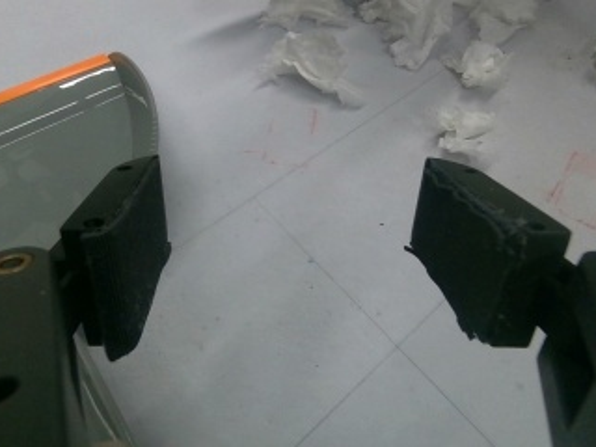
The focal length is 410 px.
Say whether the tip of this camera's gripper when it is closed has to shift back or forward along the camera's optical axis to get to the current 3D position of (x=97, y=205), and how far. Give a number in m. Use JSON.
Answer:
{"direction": "back", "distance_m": 0.027}

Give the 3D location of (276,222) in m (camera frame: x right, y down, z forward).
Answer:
(-0.011, 0.000, 0.191)

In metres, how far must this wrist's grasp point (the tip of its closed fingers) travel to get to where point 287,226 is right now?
0.083

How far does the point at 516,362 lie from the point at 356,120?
0.140 metres

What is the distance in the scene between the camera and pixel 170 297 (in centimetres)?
16.8

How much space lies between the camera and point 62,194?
0.612 ft

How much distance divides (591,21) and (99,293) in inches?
13.93

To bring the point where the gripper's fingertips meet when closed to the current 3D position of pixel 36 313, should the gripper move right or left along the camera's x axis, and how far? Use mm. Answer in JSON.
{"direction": "left", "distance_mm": 38}

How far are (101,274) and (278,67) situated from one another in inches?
7.64

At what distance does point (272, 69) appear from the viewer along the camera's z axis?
0.243 metres

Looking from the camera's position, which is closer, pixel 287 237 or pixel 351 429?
pixel 351 429

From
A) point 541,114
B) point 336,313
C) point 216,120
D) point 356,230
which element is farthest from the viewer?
point 541,114

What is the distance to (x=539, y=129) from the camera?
236 millimetres

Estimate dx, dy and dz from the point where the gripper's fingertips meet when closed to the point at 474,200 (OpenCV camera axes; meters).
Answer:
(0.042, 0.000, -0.017)

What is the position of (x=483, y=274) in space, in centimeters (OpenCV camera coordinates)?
(3.9, 1.1, 8.8)

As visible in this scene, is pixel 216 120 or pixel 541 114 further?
pixel 541 114

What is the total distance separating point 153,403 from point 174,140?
12.9 centimetres

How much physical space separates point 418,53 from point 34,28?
0.246 metres

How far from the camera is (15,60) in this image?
23.0cm

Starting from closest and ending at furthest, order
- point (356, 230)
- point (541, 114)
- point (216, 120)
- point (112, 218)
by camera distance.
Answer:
point (112, 218) < point (356, 230) < point (216, 120) < point (541, 114)

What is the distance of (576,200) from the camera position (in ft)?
0.696

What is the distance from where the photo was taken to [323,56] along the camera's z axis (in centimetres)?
22.4

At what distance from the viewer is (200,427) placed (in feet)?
0.472

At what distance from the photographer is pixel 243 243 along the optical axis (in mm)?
184

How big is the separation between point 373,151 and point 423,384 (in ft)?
0.382

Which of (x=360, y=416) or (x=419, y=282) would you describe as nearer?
(x=360, y=416)

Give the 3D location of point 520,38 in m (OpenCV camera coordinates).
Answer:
(0.146, -0.122, 0.276)
